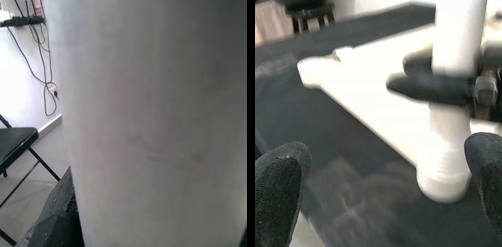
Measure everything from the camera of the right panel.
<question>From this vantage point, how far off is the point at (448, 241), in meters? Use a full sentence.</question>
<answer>Seen from the camera, the point at (448, 241) lies at a depth of 0.236 meters.</answer>
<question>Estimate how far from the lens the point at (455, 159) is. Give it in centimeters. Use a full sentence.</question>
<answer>In this image, the depth of the point at (455, 159) is roughly 25.0 centimeters.</answer>
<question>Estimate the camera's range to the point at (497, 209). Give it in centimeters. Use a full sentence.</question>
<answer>The distance from the camera to the point at (497, 209) is 8.0 centimeters.</answer>
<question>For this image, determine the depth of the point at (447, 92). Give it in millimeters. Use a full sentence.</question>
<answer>Relative to the camera, the point at (447, 92) sits at a depth of 187 millimeters.</answer>
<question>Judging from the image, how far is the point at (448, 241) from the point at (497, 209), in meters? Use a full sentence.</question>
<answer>As the crow flies, the point at (448, 241) to the point at (497, 209) is 0.179 meters.</answer>
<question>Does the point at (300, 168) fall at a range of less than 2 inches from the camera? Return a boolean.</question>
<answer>false</answer>
